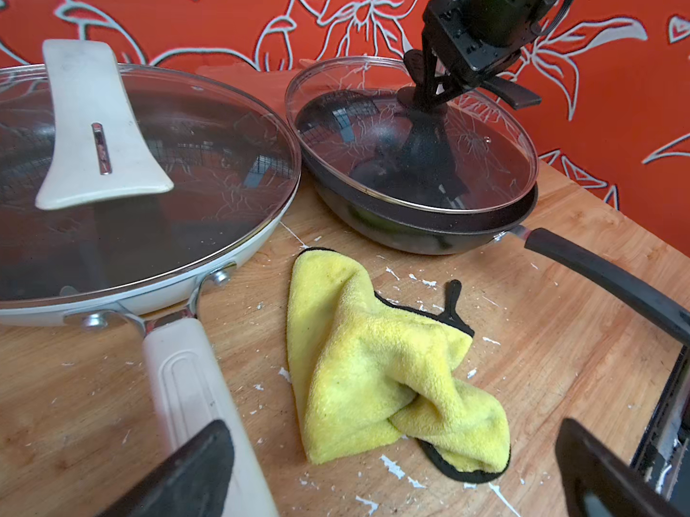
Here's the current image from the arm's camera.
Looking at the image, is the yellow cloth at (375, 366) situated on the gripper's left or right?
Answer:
left
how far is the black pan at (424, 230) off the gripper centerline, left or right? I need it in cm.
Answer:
3.1cm to the right
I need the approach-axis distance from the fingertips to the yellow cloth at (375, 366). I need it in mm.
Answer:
99mm
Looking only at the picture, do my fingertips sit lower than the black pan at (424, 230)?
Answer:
yes
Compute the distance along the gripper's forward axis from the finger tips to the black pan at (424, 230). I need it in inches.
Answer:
8.7in
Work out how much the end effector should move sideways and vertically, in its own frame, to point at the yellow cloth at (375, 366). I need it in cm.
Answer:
1.1cm to the left / 7.5cm down
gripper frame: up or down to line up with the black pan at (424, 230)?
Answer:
down
